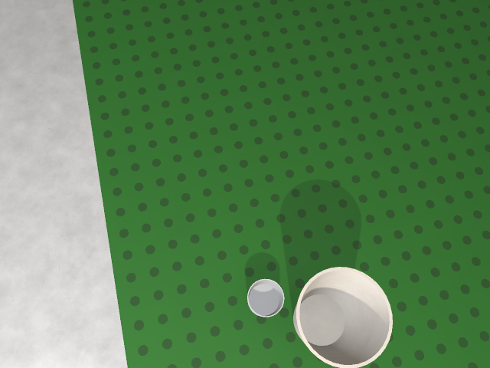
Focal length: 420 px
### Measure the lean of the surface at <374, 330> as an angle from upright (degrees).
Approx. 7 deg

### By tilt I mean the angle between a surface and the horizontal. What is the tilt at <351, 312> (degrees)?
Approx. 83 deg

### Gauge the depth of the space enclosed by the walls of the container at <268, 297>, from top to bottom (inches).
Approx. 1 inch

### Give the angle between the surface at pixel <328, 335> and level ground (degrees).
Approx. 0 deg

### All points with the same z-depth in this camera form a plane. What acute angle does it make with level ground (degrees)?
Approx. 20 deg

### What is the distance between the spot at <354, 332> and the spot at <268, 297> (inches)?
Approx. 4 inches

